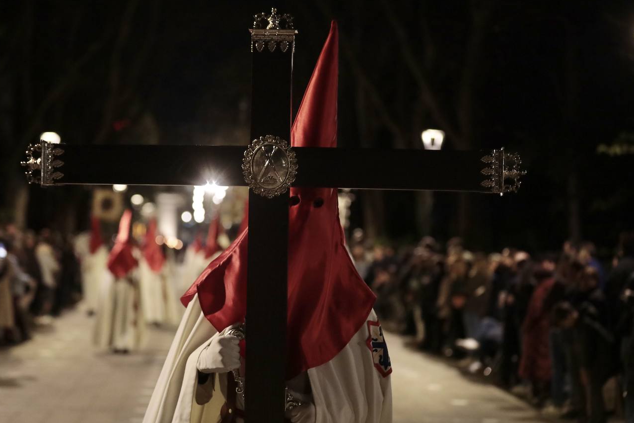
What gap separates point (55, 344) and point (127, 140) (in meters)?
29.5

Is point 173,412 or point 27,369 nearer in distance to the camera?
point 173,412

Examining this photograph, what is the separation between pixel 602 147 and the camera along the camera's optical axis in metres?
16.3

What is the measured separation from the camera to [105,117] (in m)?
34.1

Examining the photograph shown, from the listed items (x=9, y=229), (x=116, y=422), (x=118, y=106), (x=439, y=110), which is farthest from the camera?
(x=118, y=106)

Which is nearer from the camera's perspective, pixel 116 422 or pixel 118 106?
pixel 116 422

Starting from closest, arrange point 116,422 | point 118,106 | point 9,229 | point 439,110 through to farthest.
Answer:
point 116,422
point 9,229
point 439,110
point 118,106

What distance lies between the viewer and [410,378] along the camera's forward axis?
14.7 meters

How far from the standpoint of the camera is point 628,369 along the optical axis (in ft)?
32.9

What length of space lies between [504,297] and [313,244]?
9400 mm

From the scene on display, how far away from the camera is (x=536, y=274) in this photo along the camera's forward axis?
1254cm

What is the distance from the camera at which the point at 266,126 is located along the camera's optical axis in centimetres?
457

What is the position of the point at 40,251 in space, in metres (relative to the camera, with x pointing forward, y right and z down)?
(22.67, -6.14, 0.88)

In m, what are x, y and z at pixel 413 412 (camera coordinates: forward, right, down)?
(11.44, 1.08, 2.25)

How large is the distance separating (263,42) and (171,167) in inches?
27.5

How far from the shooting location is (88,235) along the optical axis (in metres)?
30.8

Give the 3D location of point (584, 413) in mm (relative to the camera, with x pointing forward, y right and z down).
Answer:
(10798, 2824, 2132)

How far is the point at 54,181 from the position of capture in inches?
181

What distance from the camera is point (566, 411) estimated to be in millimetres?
11173

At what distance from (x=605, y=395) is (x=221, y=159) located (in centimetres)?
866

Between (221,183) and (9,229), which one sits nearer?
(221,183)

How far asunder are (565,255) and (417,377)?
3285 mm

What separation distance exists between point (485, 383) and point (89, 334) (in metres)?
9.78
